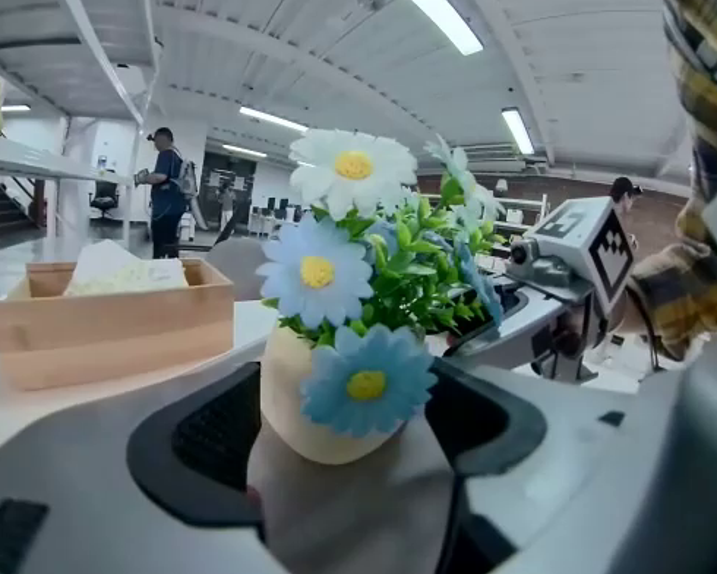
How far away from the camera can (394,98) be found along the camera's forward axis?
8.284 ft

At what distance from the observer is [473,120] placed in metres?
2.605

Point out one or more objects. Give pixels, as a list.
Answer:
- cream pot (321,444)
- low daisy (366,384)

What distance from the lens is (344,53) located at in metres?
1.715

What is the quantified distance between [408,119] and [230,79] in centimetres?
301.1

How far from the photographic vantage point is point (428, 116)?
2.814m

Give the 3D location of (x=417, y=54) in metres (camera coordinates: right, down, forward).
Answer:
(0.713, -2.448, 1.590)

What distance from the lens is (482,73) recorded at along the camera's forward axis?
1627 millimetres

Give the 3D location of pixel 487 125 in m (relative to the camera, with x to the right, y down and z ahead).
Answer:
(2.053, -2.383, 2.608)

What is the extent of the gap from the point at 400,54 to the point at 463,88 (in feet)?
2.998

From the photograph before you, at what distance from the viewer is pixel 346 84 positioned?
2212 millimetres

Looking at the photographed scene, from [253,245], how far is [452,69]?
2851 millimetres

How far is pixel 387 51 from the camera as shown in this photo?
1628 millimetres

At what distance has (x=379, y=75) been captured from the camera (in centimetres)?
206.1
